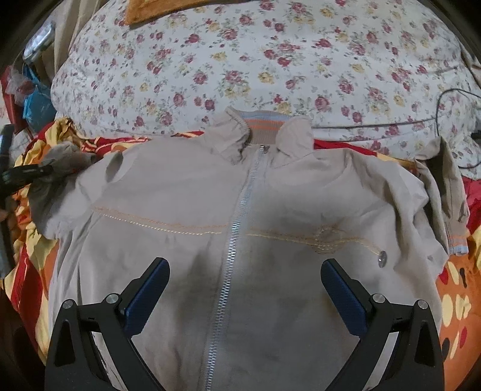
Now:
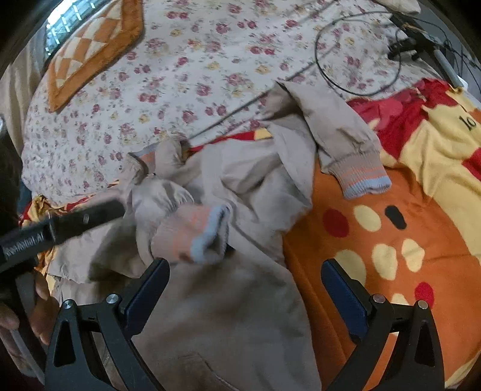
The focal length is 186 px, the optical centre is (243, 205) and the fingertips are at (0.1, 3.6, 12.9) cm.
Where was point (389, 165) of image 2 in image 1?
[467, 236]
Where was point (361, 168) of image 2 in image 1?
[460, 235]
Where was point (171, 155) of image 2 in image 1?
[309, 139]
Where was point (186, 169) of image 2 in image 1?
[326, 164]
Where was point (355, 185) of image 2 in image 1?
[455, 247]
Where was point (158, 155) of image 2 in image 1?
[292, 131]
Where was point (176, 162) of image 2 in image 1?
[313, 150]
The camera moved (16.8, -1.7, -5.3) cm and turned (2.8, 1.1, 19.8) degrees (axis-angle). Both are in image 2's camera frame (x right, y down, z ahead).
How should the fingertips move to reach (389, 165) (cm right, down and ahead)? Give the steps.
Same point in image 1: (467, 236)
Lens distortion: too large to triangulate
Depth ≈ 18.8 cm
Right of the camera ≈ 19.5 cm
Down from the camera ≈ -5.4 cm
Offset = (right, down, depth) − fingertips = (19.5, -5.4, 18.8) − (0.1, 3.6, 12.9) = (19.4, -9.0, 5.9) cm
Is that point where the fingertips would close? no
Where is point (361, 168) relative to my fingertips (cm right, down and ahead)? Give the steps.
Same point in image 1: (460, 235)
Lens distortion: too large to triangulate
Depth ≈ 17.5 cm
Right of the camera ≈ 13.2 cm
Down from the camera ≈ -4.2 cm
Offset = (right, down, depth) − fingertips = (13.2, -4.2, 17.5) − (0.1, 3.6, 12.9) = (13.1, -7.8, 4.6) cm
Is that point where the fingertips would close? no
